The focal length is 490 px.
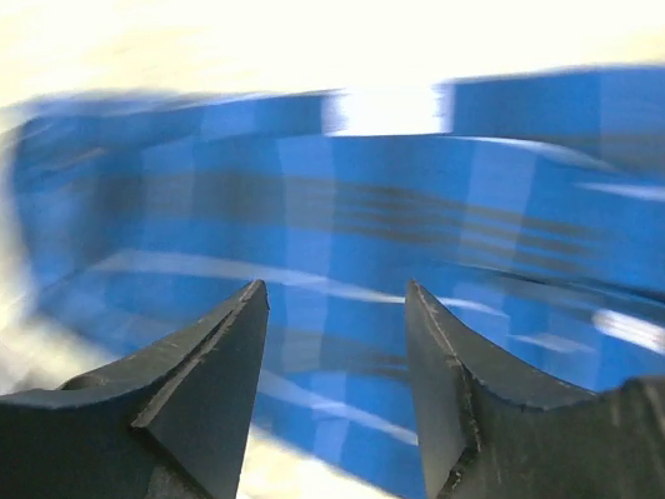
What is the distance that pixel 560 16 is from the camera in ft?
0.812

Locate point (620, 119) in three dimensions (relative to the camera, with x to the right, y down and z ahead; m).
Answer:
(0.135, -0.061, 0.221)

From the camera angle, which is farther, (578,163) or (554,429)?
(578,163)

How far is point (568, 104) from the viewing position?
233mm

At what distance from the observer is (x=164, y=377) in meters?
0.079

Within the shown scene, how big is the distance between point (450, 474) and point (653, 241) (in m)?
0.194

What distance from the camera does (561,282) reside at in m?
0.250

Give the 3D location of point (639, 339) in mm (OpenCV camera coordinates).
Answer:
(147, 43, 230)

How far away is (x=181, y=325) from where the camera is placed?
0.397 metres

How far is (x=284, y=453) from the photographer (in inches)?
15.49

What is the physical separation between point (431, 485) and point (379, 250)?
0.687 ft

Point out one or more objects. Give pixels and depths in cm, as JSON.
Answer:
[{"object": "plaid", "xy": [315, 184], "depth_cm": 32.2}]

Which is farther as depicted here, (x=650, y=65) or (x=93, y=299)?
(x=93, y=299)

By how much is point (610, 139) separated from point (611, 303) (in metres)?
0.080

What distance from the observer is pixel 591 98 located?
227 mm

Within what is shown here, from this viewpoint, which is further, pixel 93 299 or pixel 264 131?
pixel 93 299

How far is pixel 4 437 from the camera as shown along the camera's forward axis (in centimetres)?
4.5

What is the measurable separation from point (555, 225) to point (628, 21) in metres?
0.106
